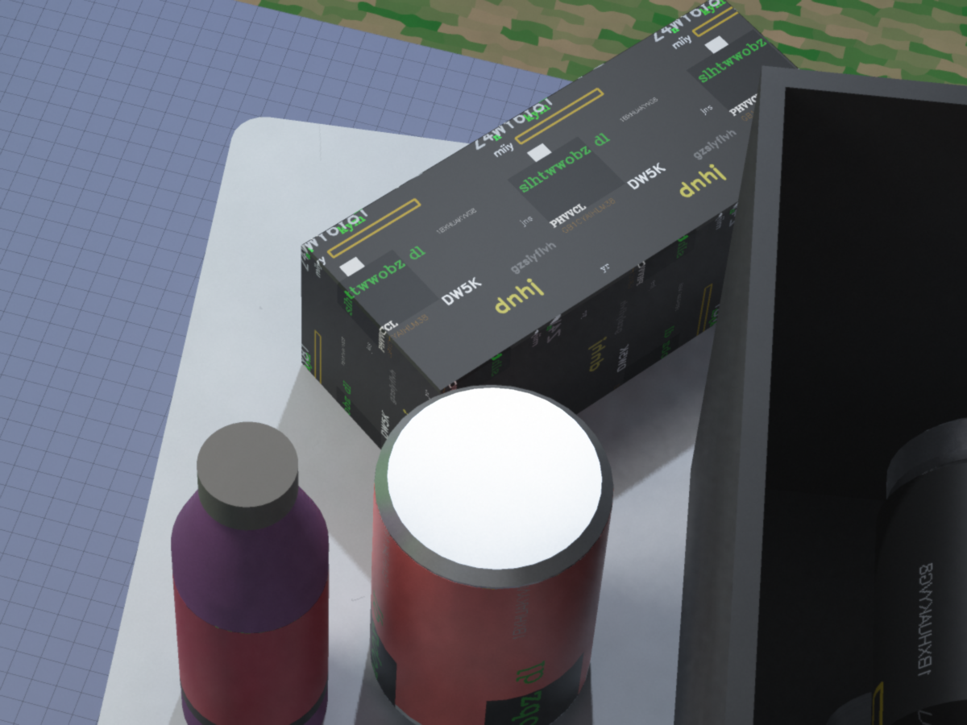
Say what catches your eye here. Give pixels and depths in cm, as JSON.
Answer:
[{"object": "can", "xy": [487, 557], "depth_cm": 98.3}, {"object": "bottle", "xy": [251, 586], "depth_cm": 97.6}]

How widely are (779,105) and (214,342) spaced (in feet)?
0.941

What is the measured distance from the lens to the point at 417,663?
1035 mm

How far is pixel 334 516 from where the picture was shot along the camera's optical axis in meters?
1.118

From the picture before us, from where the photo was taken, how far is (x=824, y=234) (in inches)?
39.63

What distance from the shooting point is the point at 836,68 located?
216.1 cm

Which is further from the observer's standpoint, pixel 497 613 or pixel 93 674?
pixel 93 674

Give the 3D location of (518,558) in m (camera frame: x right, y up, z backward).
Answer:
(0.011, -0.059, -0.983)

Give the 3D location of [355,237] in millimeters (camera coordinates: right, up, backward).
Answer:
(-43, 42, -1097)

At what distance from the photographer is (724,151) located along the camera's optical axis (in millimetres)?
1124

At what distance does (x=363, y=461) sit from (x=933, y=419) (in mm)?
199

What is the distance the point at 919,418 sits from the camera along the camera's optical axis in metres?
1.084

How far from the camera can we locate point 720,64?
1.147 meters

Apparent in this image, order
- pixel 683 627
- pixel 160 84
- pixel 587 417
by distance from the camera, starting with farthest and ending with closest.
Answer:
1. pixel 160 84
2. pixel 587 417
3. pixel 683 627

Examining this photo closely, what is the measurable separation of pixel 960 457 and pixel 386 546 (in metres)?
0.177

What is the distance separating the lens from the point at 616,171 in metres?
1.118

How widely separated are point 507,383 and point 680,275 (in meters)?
0.077

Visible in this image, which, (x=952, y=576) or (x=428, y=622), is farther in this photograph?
(x=428, y=622)
